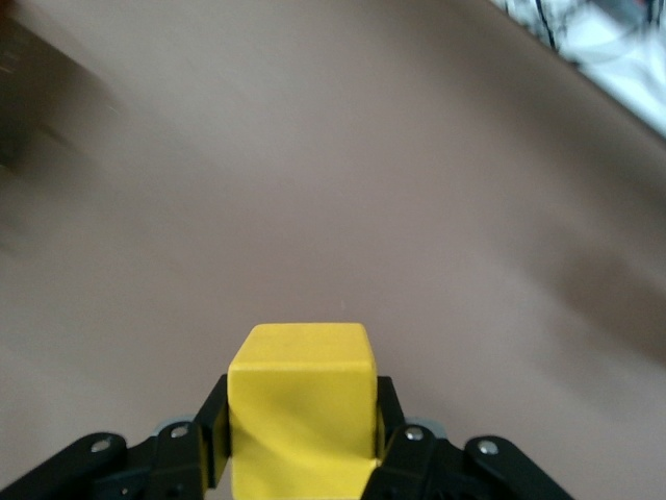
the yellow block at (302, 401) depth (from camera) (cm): 13.0
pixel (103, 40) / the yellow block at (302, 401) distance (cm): 60.0
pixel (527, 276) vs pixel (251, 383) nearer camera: pixel (251, 383)
